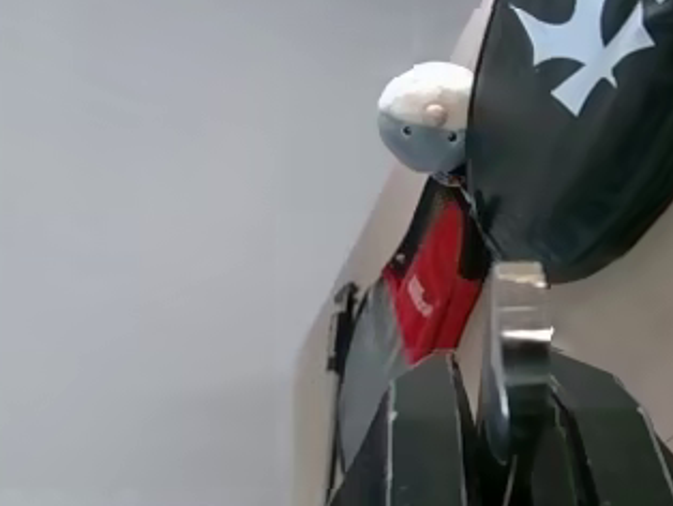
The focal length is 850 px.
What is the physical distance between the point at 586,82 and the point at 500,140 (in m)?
0.093

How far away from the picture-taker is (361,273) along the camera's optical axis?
81.8cm

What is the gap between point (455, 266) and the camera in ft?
1.801

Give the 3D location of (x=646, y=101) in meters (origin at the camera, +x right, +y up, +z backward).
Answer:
(0.131, 0.064, -0.354)

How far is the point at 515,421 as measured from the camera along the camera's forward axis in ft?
0.230

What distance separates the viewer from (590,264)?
40.9 centimetres

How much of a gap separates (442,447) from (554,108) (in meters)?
0.382

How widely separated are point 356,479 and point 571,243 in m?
0.352

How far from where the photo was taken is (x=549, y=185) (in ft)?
1.380

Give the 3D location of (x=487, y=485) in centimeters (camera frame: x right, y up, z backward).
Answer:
(1.4, -2.1, -7.5)

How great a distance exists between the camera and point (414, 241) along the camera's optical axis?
0.637m

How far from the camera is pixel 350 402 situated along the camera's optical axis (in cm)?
72.4

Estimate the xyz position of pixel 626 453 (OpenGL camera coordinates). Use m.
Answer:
(0.025, -0.017, -0.070)

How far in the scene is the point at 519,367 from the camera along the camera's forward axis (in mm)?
70

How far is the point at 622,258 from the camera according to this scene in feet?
1.299
